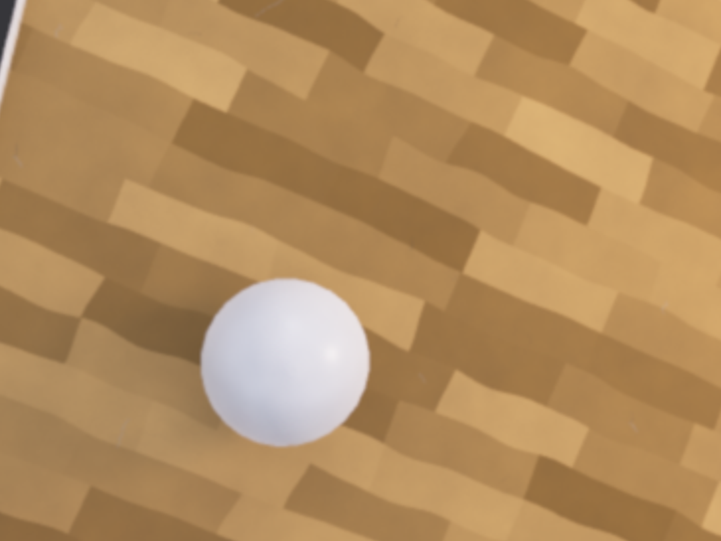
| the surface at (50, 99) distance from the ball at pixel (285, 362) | 15.5 cm |
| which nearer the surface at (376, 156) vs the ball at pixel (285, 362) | the ball at pixel (285, 362) |
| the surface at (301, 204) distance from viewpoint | 47.9 cm |
